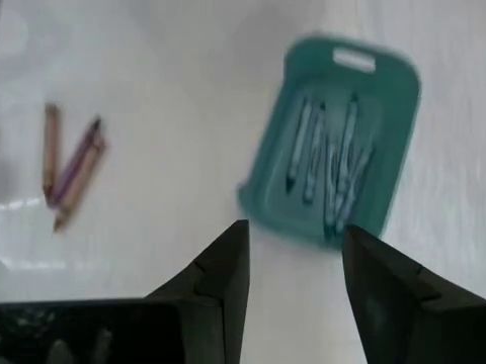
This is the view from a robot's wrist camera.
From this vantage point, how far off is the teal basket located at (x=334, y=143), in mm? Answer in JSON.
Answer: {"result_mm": 283}
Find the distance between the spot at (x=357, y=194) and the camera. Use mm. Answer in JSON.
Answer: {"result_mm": 267}
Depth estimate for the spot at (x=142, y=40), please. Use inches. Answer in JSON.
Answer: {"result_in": 13}
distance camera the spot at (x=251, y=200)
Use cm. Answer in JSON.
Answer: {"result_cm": 26}
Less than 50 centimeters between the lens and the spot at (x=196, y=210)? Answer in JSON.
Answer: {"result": true}
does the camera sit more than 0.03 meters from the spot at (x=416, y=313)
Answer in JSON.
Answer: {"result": true}
